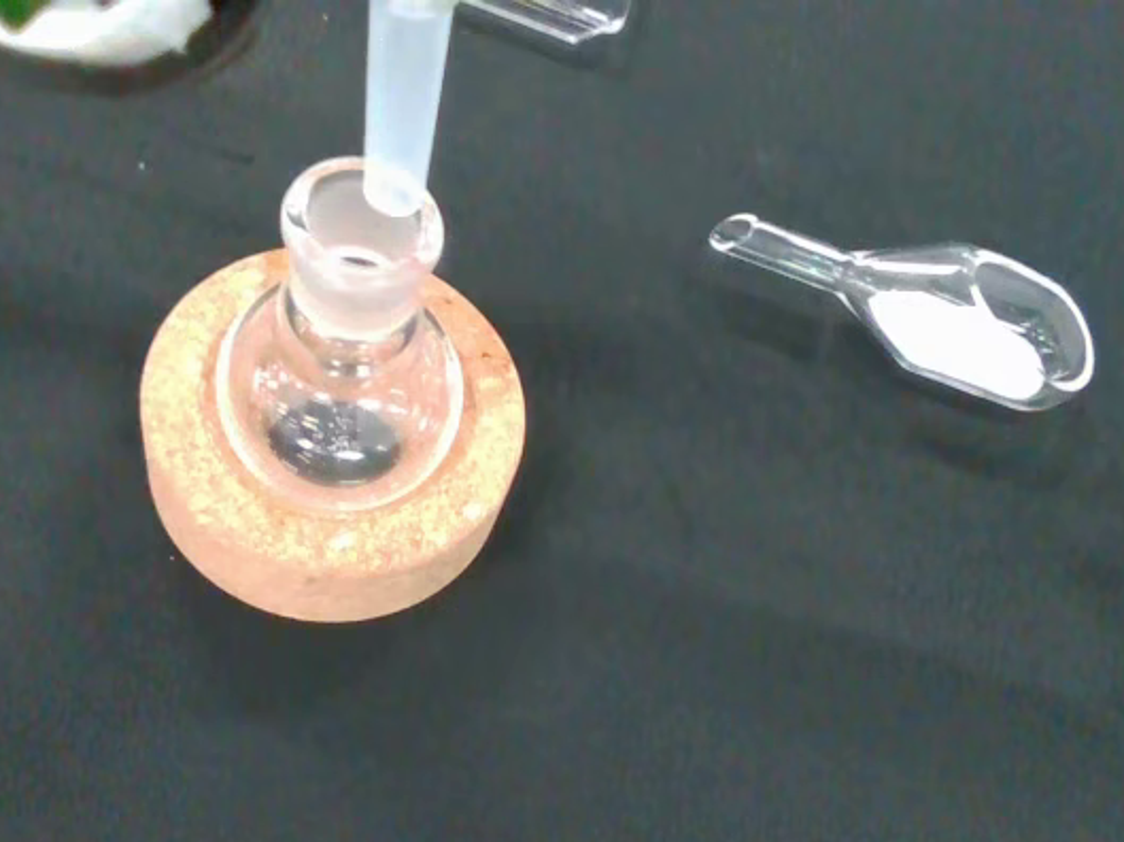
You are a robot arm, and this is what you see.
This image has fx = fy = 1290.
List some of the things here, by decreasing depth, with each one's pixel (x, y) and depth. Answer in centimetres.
1. white powder: [967, 345], 35.0 cm
2. clear glass piece: [982, 324], 35.0 cm
3. clear glass piece: [336, 390], 25.1 cm

